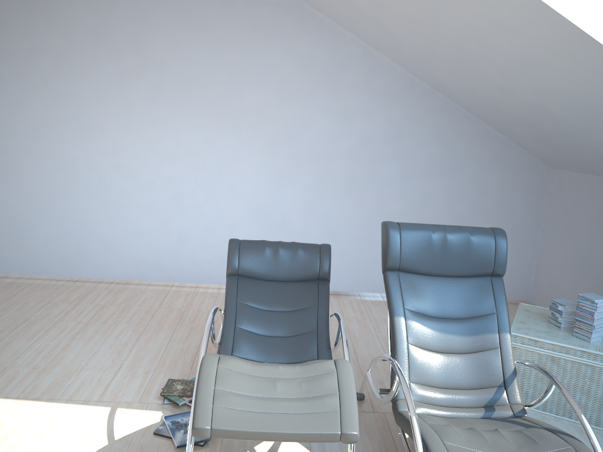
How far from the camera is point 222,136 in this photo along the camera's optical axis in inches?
206

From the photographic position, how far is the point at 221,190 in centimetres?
535

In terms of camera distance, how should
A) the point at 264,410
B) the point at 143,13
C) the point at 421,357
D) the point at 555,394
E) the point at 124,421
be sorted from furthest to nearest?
the point at 143,13 > the point at 555,394 > the point at 124,421 > the point at 421,357 > the point at 264,410

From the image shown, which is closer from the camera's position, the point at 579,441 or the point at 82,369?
the point at 579,441

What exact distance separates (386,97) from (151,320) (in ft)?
10.2

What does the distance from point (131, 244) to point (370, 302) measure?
256 cm

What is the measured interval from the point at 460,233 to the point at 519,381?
123 centimetres

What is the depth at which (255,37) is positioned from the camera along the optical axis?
506 centimetres

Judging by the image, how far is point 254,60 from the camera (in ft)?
16.8

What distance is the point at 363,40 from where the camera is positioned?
5071 mm

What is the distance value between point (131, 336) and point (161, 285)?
52.1 inches

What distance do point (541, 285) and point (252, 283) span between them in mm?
3467

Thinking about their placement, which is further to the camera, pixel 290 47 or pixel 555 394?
pixel 290 47

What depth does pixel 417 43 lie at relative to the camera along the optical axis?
13.4 feet

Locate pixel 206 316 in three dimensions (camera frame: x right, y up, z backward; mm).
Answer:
(-864, -826, -4775)

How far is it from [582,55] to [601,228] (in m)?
2.45

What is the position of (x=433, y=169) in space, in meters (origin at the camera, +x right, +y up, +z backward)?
(1.37, 0.58, -5.39)

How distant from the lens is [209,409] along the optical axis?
2009mm

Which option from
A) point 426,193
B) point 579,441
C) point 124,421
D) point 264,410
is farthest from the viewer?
point 426,193

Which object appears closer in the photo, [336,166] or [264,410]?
[264,410]

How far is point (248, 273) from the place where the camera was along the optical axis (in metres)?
3.61

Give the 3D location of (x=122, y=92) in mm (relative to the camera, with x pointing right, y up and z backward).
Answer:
(-1751, 1313, -5118)

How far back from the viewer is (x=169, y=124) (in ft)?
17.0
